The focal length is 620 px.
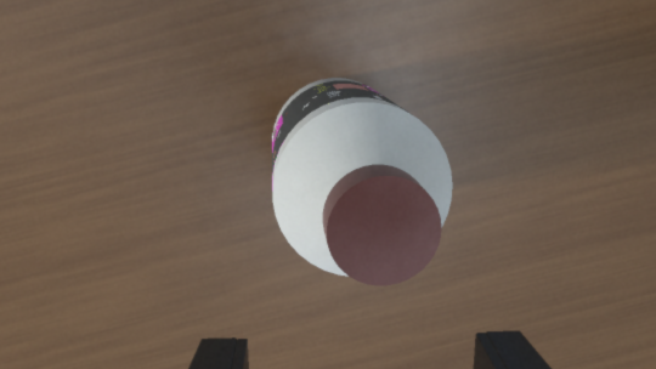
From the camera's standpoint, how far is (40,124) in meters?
0.27

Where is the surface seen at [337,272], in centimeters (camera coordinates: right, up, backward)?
(0.3, -2.8, -20.1)

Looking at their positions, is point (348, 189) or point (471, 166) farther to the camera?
point (471, 166)

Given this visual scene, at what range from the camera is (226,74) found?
0.884 ft

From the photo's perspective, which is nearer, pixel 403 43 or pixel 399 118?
pixel 399 118

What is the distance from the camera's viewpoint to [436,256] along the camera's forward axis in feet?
0.98

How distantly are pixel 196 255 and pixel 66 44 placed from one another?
0.11 meters

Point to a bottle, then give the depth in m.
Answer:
[358,182], 0.156 m

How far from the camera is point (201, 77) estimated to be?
0.882 ft

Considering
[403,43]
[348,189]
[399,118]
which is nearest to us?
[348,189]

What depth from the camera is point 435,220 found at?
161 mm

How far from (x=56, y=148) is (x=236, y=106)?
0.08 metres

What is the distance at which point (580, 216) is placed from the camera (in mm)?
301

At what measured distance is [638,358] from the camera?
32.4 cm

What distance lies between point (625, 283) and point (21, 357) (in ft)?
0.98

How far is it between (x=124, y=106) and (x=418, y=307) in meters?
0.17

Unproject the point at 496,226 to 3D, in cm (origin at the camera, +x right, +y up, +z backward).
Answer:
(8.0, -2.0, -29.8)

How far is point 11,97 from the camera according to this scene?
26.4 cm
